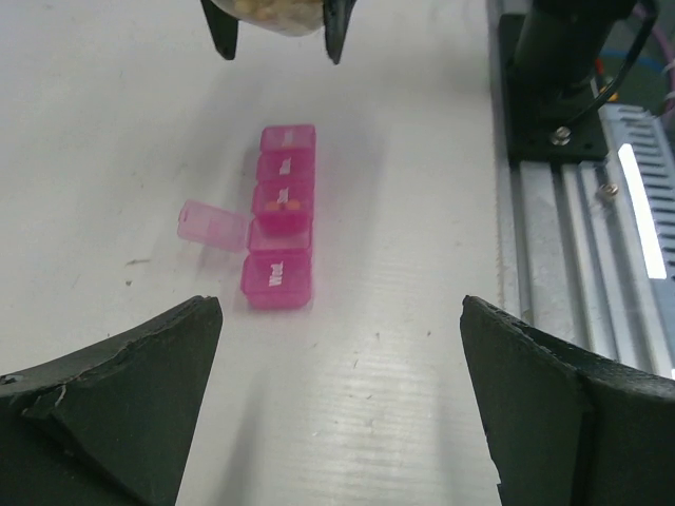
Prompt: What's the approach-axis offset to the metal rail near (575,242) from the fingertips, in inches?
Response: Still 3.8 inches.

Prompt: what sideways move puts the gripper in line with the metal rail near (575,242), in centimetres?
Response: Probably 15.3 centimetres to the right.

